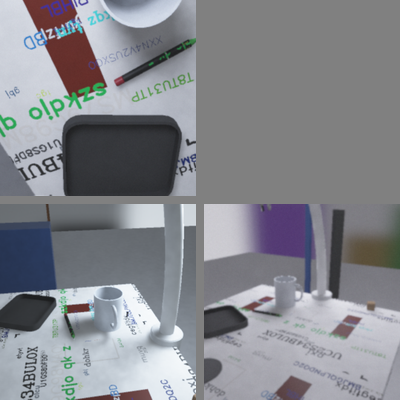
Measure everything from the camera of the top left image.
Which is closest to the camera between the tray at <120, 158> and the point at <187, 17>?
Answer:
point at <187, 17>
Which is closest to the camera between the point at <180, 181> and the pen at <155, 61>?
Answer:
pen at <155, 61>
Which is closest to the camera between the point at <6, 192> and the point at <150, 92>?
Answer:
point at <150, 92>
Which is closest to the camera between the point at <61, 32> and the point at <30, 183>?
Answer:
point at <61, 32>
Give me the range from the camera to the point at <110, 107>. I need it in inches.
Answer:
19.1
